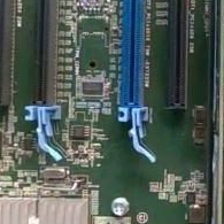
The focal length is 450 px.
**Say the depth of the motherboard located at [100, 190].**
Approx. 218 millimeters

**what depth is the spot at [2, 170] at**
Approx. 226 millimeters

**Tell me how far it is between the spot at [2, 170] and the spot at [0, 217].**
Approx. 23 millimeters

